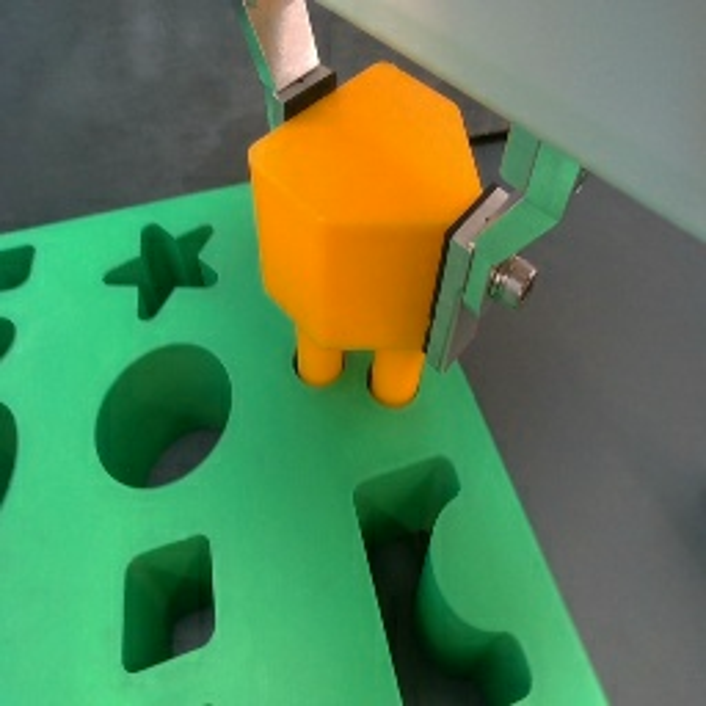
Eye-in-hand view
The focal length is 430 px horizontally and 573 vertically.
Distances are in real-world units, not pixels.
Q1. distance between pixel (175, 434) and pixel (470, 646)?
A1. distance from pixel (175, 434) to pixel (470, 646) is roughly 152 millimetres

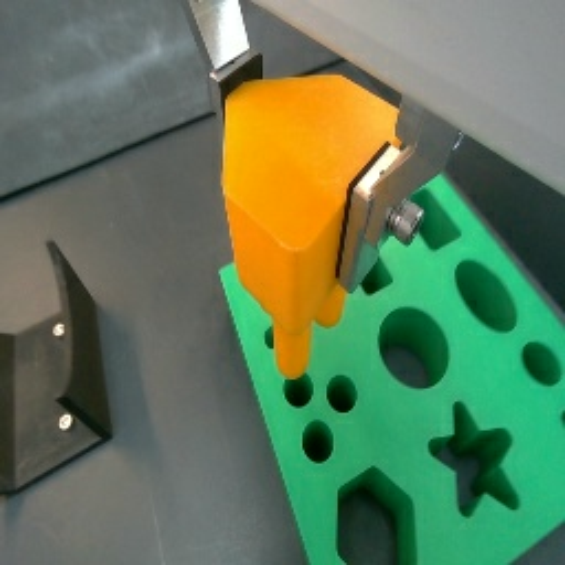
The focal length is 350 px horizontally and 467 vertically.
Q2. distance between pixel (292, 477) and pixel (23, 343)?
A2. distance from pixel (292, 477) to pixel (23, 343) is roughly 284 millimetres

